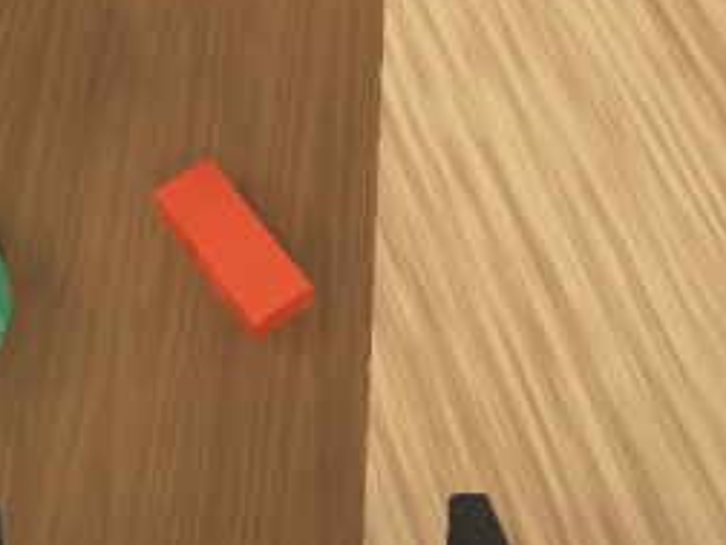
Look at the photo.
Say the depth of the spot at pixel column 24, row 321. 32.0 centimetres, roughly.
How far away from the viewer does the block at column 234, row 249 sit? I'd say 31.9 centimetres.
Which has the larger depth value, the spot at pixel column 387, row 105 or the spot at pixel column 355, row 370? It's the spot at pixel column 387, row 105.
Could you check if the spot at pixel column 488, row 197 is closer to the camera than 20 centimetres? no
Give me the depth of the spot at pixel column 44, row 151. It's roughly 35.0 centimetres from the lens.
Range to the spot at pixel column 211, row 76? About 37.2 centimetres from the camera.
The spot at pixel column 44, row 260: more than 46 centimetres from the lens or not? no
